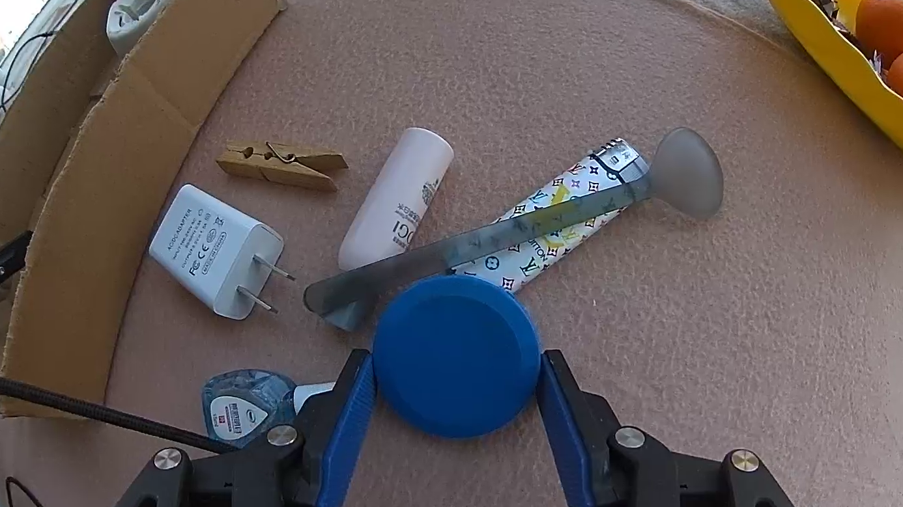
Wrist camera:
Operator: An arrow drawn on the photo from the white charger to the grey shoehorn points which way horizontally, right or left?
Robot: right
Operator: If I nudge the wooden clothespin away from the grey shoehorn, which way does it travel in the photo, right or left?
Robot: left
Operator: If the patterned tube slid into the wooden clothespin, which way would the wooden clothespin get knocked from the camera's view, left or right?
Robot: left
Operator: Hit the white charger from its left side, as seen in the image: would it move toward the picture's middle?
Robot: yes
